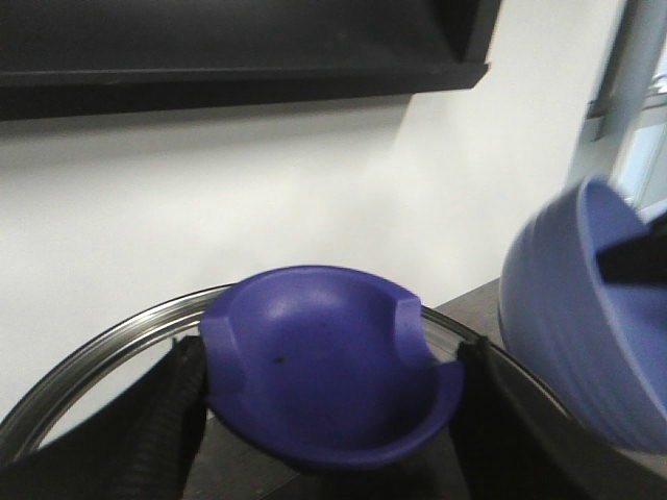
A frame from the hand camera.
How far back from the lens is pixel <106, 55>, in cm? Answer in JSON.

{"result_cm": 25.8}

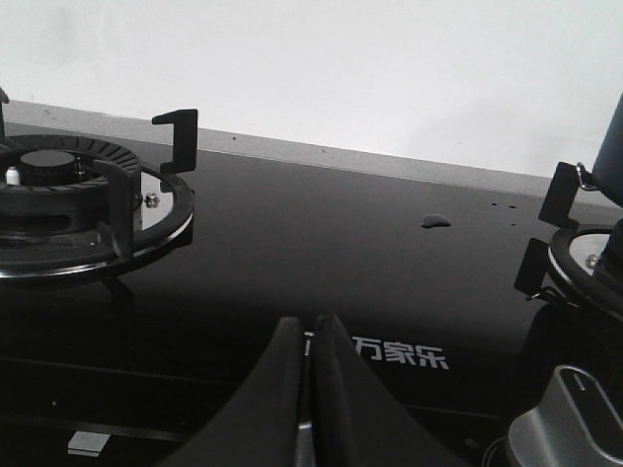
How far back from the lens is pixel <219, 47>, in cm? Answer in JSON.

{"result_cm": 51.0}

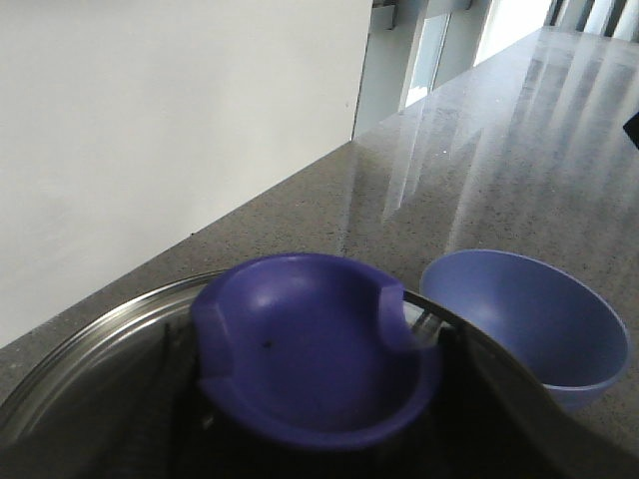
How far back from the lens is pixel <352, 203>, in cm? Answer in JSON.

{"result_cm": 60.4}

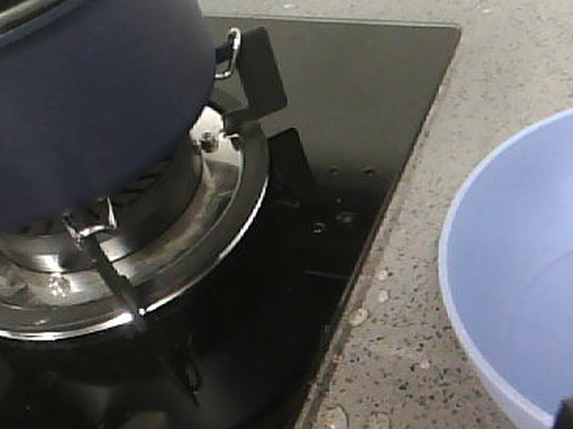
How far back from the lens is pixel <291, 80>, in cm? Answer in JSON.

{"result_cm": 44.9}

